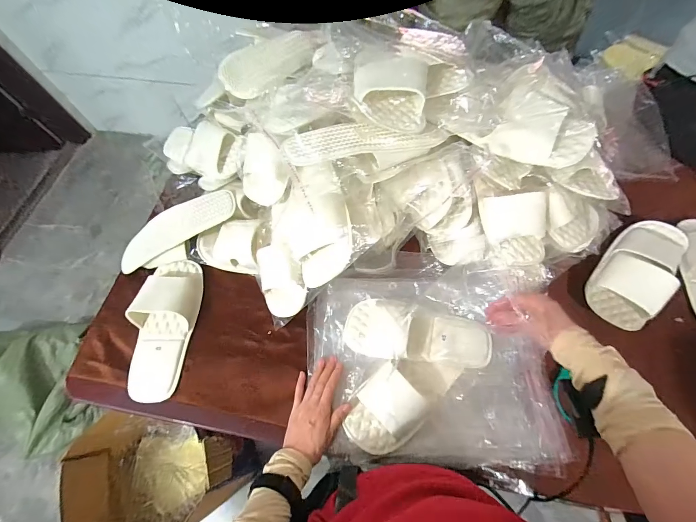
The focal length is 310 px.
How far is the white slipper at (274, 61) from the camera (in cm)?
72.0
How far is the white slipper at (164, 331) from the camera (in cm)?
58.1
